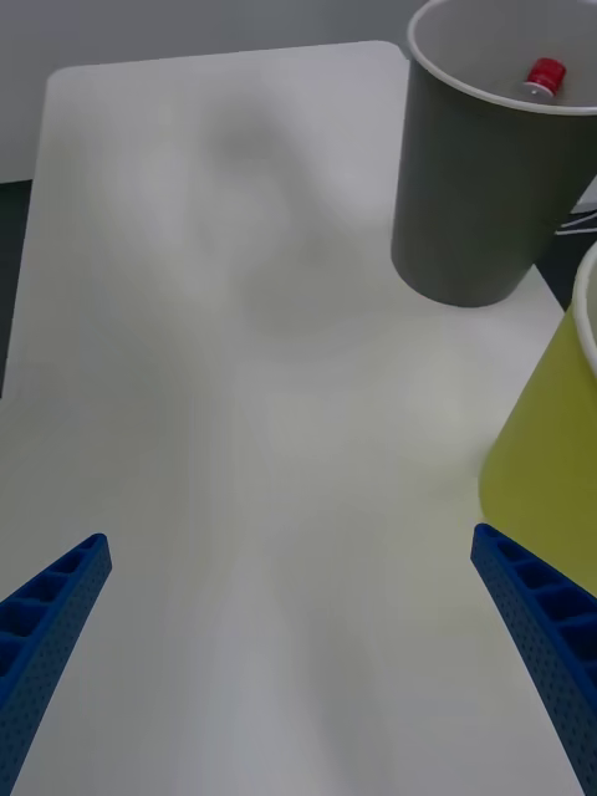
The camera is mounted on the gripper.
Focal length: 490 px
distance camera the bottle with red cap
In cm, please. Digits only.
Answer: 45.7
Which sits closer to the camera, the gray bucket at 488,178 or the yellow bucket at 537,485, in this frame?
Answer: yellow bucket
